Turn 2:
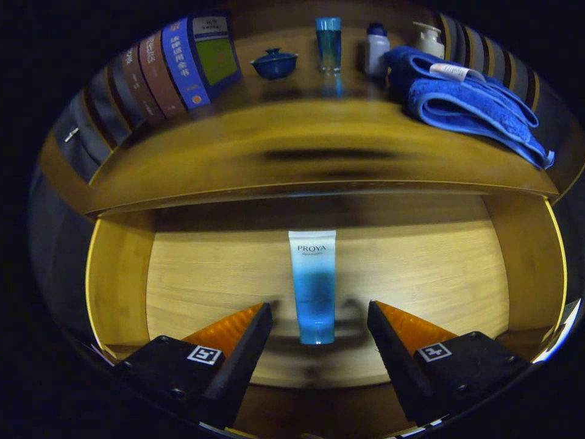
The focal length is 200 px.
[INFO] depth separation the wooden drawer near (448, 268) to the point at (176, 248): 71 mm.
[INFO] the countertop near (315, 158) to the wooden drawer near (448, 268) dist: 193 mm.
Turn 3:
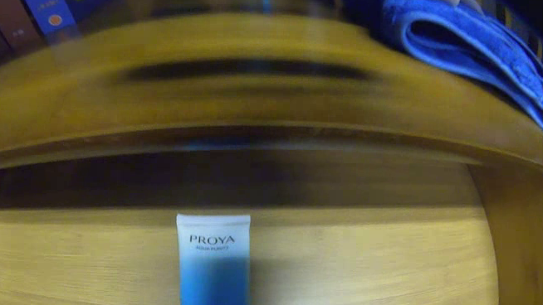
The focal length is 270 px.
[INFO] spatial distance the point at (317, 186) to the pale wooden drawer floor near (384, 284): 95 mm.
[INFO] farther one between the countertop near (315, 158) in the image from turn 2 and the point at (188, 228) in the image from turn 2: The point at (188, 228) in the image from turn 2.
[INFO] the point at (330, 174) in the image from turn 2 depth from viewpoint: 96 mm.
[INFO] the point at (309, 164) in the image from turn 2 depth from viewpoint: 102 mm.
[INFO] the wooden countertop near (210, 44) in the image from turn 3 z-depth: 107 mm.
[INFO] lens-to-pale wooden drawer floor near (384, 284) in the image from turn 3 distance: 158 mm.
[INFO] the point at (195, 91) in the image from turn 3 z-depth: 82 mm.
